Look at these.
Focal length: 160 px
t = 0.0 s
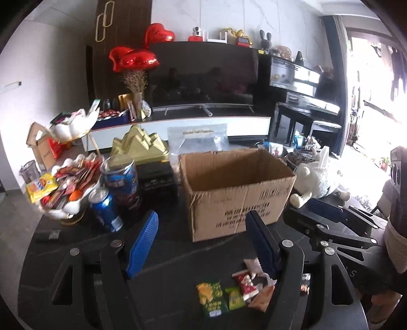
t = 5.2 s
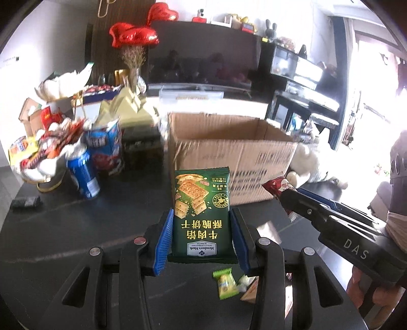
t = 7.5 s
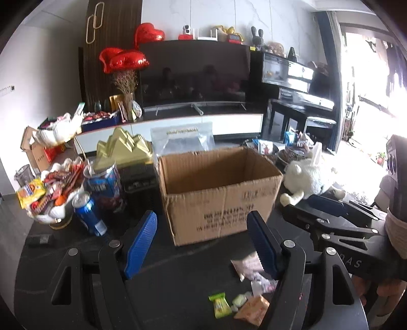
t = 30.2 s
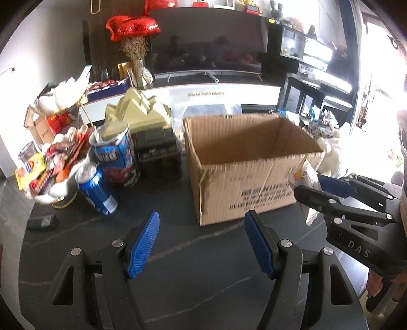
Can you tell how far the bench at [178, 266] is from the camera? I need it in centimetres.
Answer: 23.5 centimeters
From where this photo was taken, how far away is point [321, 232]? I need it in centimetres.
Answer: 25.9 centimeters
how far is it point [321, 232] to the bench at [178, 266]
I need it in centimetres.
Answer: 31.6 centimeters
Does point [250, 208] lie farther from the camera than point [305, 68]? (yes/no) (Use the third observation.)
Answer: no
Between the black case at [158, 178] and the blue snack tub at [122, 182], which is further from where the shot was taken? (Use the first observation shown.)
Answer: the black case
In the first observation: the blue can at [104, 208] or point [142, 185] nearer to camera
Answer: the blue can at [104, 208]
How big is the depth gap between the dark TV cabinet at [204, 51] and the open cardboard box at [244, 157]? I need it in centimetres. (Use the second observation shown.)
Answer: 95.9 centimeters
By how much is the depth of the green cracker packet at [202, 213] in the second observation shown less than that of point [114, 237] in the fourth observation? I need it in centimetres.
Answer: 14.7 centimeters
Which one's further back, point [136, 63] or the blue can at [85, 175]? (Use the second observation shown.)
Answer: point [136, 63]
